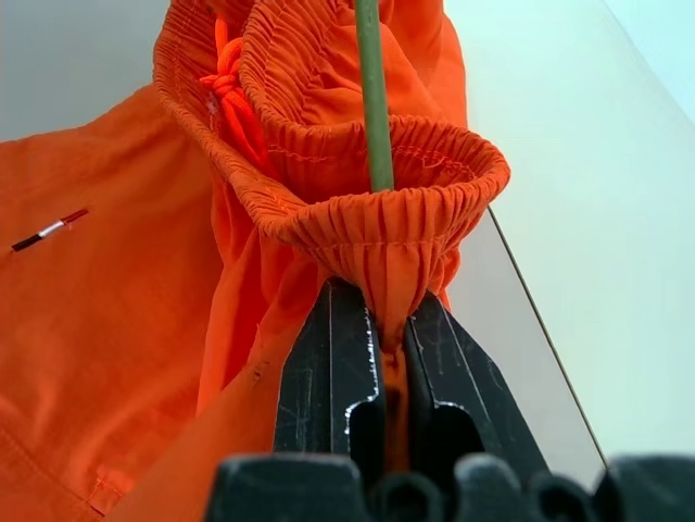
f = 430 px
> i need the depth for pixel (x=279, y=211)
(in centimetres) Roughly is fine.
8 centimetres
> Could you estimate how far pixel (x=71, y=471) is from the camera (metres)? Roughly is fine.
0.15 metres
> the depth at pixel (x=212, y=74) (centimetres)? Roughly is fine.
14 centimetres
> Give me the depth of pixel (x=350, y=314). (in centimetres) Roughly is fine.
7 centimetres
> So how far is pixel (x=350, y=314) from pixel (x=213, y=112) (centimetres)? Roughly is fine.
9 centimetres
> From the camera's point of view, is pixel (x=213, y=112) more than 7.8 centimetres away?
yes
